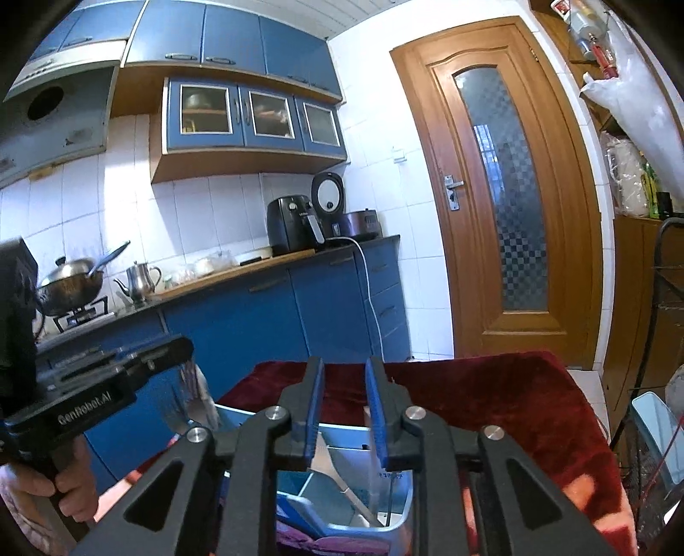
- distance camera the spot at (297, 291)
(a) 0.430m
(b) 0.944m
- b
- distance camera the spot at (288, 181)
(a) 0.766m
(b) 1.500m
- b
- distance camera the spot at (287, 102)
(a) 2.405m
(b) 1.105m
(c) 0.508m
(d) 0.233m
- b
- distance camera the spot at (497, 371)
(a) 0.158m
(b) 1.512m
(c) 0.336m
(d) 0.713m
- c
